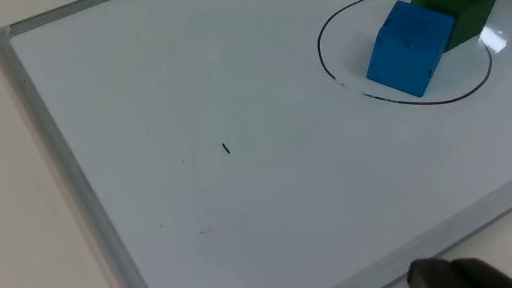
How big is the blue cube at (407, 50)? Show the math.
Physical size: about 6.8 cm
Endpoints: (394, 88), (424, 8)
Size in pixels = sqrt((424 - 394)^2 + (88 - 8)^2) = 85 px
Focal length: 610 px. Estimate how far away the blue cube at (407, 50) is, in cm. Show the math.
Distance from the camera = focal length * physical size / size in pixels = 610 * 6.8 / 85 = 48.8 cm
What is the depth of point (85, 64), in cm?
55.0
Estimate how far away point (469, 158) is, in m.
0.47
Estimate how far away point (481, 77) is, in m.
0.52
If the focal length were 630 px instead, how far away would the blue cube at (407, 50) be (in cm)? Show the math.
Distance from the camera = focal length * physical size / size in pixels = 630 * 6.8 / 85 = 50.4 cm
